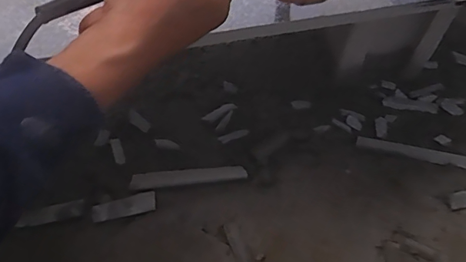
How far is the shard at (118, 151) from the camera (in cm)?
59.7
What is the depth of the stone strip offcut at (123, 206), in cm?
55.1
